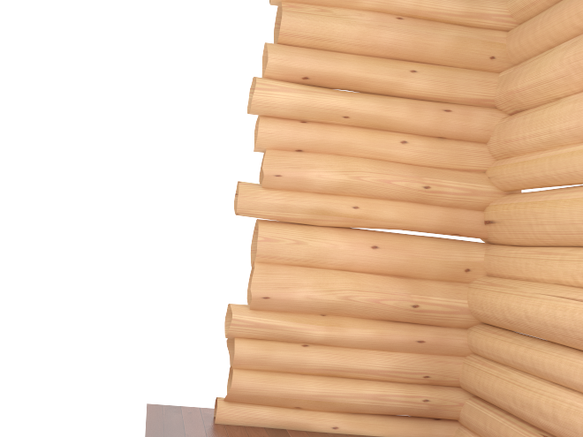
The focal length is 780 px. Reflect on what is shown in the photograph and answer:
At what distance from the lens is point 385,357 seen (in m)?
7.60

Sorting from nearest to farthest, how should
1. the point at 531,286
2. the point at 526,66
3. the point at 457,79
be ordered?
the point at 531,286 → the point at 526,66 → the point at 457,79

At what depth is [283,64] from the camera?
734 cm

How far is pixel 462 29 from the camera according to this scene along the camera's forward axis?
25.3 ft

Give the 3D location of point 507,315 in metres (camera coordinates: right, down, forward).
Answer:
(1.84, 0.83, 6.76)

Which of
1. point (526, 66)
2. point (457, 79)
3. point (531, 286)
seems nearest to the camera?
point (531, 286)

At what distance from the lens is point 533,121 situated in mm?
6885

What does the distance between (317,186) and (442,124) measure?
1.33 m

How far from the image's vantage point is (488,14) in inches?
304

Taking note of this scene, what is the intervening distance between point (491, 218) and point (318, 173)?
1.72 m

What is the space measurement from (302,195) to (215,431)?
2339 mm

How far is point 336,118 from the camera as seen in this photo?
7.49 m

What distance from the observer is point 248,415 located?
24.1 ft

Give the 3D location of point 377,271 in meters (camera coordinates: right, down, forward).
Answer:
(0.84, 0.52, 7.65)

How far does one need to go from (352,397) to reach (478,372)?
1203 mm

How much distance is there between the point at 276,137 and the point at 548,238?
2590mm

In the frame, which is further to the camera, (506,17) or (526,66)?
(506,17)

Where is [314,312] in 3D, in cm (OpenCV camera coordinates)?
(22, 91, 751)

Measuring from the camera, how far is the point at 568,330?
229 inches

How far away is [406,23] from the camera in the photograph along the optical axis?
299 inches

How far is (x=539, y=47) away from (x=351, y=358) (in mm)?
3336

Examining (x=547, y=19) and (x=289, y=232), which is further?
(x=289, y=232)

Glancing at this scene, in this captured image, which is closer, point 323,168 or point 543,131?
point 543,131
